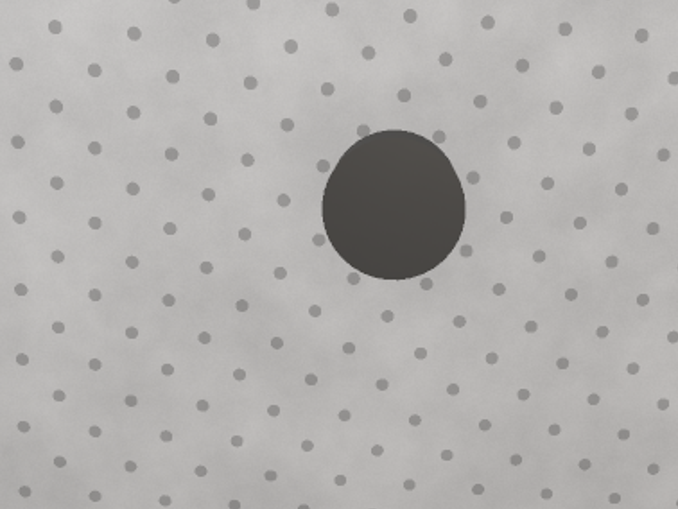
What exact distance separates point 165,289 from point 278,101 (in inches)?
3.54

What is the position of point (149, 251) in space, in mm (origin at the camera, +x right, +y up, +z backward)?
(-76, 1, -389)

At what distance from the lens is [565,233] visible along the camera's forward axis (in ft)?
1.236

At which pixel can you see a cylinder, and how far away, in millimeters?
(393,205), 342 millimeters

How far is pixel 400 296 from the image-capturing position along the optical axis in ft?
1.268

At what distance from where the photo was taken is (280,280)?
1.274ft

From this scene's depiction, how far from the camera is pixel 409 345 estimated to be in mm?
391

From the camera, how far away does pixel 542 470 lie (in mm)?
398

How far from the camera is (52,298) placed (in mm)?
396

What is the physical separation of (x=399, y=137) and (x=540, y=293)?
9.4 centimetres

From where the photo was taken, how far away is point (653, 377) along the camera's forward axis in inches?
15.23

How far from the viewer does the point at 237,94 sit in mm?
374

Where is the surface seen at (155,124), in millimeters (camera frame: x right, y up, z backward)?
(-72, 51, -378)
